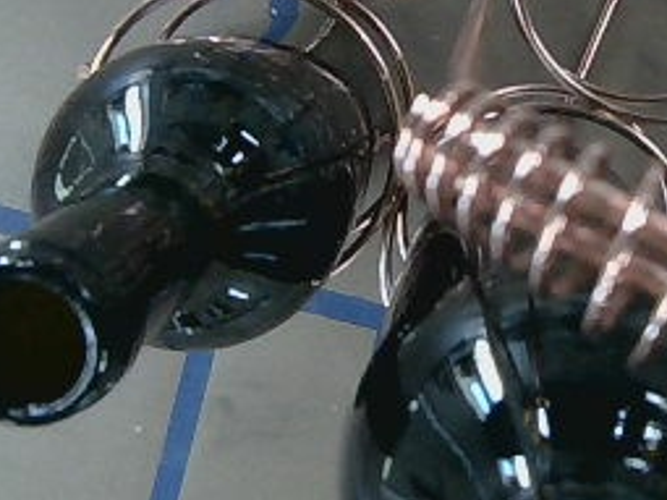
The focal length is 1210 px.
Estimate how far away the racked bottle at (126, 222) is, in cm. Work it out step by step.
True span ≈ 6.5 cm
Edge pixels: (34, 166), (287, 319)
Span in the image = √((287 − 34)² + (319 − 166)²) = 296 px
Distance from the camera = focal length × true span / span in the image = 1210 × 6.5 / 296 = 26.6 cm
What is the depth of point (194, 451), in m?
0.446
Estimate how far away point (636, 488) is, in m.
0.165
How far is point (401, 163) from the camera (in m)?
0.121
